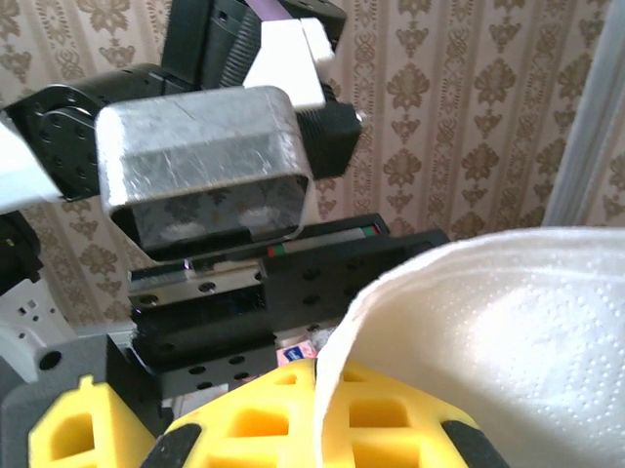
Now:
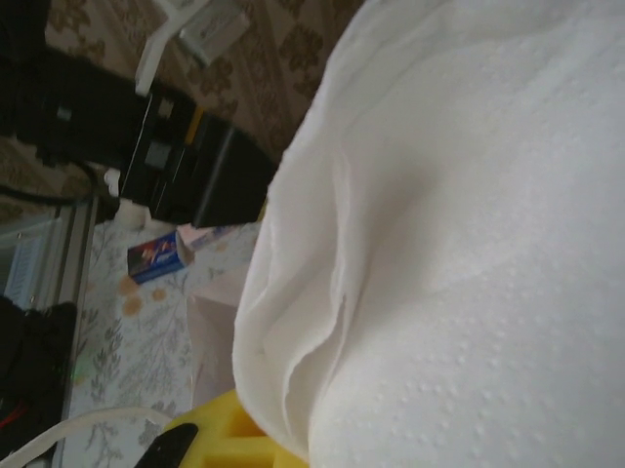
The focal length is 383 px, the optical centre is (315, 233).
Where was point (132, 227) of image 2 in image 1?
hidden
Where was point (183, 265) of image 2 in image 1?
hidden
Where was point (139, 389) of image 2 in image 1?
out of view
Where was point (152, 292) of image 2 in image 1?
hidden
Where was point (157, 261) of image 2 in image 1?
hidden
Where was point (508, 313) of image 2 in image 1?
out of view
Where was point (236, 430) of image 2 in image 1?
on the gripper
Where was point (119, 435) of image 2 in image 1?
out of view
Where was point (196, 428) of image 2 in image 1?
on the gripper
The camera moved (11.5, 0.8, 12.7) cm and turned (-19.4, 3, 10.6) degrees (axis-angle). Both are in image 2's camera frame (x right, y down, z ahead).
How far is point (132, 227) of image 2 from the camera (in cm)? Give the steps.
In image 1: hidden, so can't triangulate
Depth by eye ≈ 60.0 cm
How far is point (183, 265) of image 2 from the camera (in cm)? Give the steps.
In image 1: hidden, so can't triangulate
Depth by eye ≈ 54.3 cm
